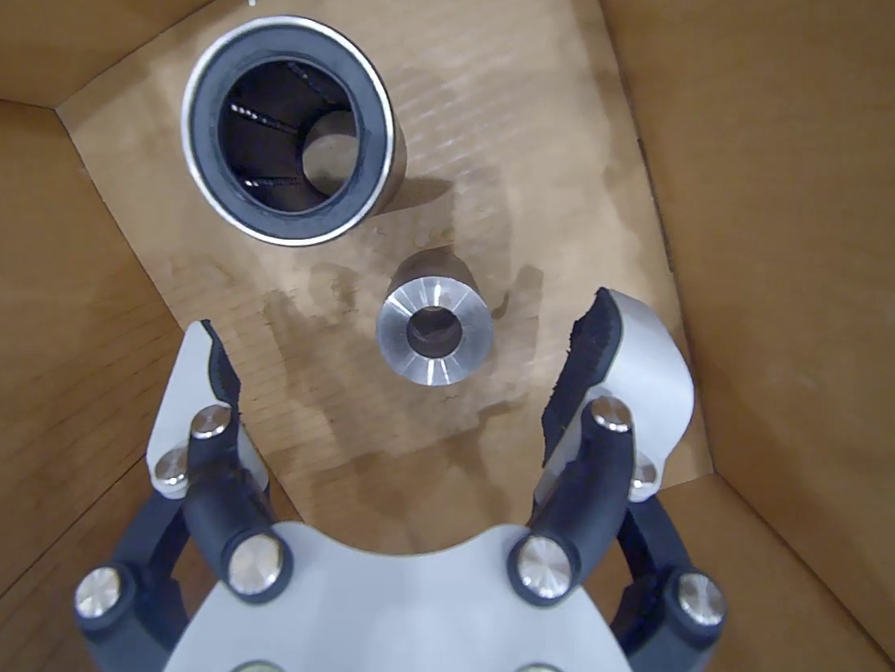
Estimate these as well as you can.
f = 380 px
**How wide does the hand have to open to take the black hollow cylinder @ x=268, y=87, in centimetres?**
roughly 5.0 centimetres

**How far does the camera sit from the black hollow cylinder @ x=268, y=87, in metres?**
0.095 metres from the camera.

